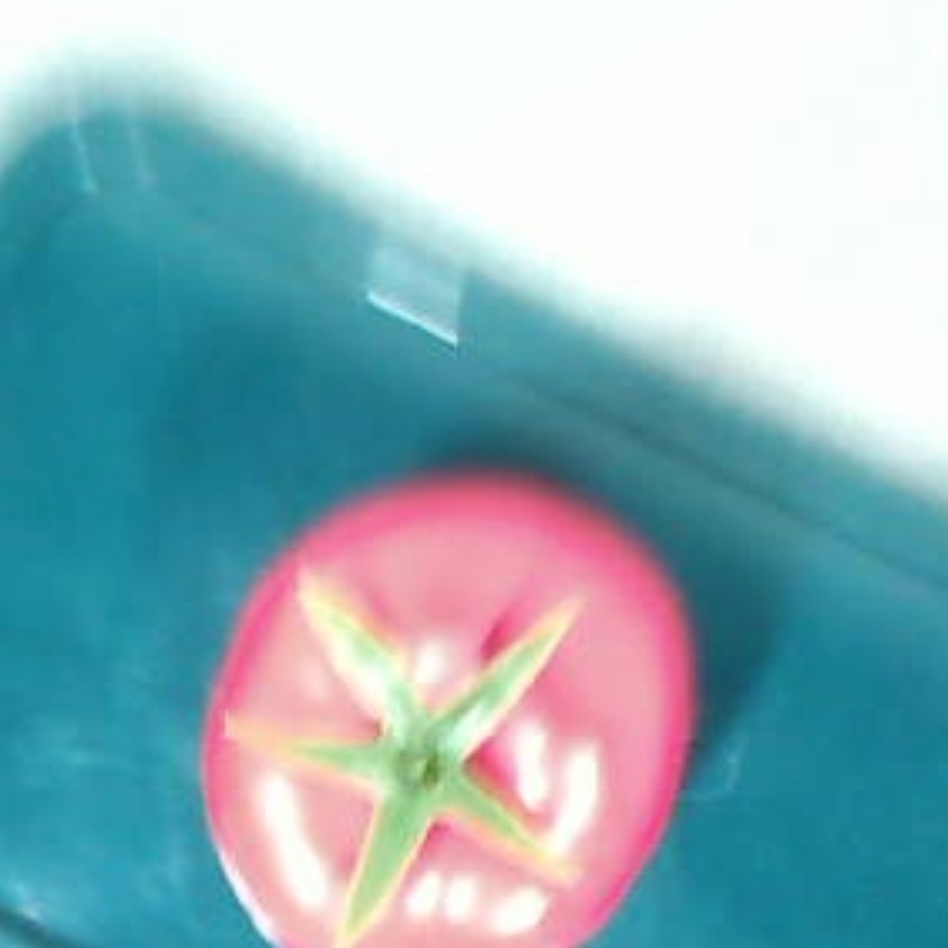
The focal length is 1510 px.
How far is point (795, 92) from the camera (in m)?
0.278
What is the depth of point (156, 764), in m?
0.281
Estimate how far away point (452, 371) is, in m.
0.279
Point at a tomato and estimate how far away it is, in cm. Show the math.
Location: (452, 707)
Edges: (215, 679), (678, 782)
Size in pixels = sqrt((678 - 215)**2 + (782 - 679)**2) = 474 px
Actual size ~ 7.0 cm
Distance = focal length * actual size / size in pixels = 1510 * 7.0 / 474 = 22.3 cm
